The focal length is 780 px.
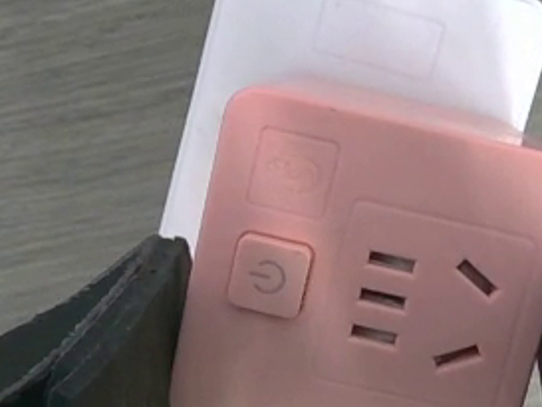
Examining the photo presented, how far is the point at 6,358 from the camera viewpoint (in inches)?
3.69

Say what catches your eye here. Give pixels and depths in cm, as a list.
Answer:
- white power strip (398, 18): 16.7 cm
- pink plug-in adapter (378, 278): 12.3 cm

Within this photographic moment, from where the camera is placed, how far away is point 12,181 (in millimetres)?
228

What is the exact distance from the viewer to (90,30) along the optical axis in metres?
0.218

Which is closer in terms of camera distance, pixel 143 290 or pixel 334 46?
pixel 143 290

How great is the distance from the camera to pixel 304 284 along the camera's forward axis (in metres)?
0.123

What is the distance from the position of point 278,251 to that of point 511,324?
3.9 centimetres

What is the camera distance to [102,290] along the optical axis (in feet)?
0.387

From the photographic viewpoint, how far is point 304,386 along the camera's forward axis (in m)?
0.129

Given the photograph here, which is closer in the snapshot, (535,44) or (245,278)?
(245,278)

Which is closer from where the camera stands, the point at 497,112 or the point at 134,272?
the point at 134,272

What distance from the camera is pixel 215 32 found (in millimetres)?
173

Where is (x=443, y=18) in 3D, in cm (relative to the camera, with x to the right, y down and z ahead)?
(3.8, -4.1, 16.7)

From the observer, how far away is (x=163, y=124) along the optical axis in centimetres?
21.9

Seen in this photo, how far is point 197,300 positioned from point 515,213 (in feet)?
0.171

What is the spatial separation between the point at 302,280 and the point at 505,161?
0.036 m

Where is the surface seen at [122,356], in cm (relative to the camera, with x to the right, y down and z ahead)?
(-1.9, 2.0, 10.6)

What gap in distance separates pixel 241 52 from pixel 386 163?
6.5 cm
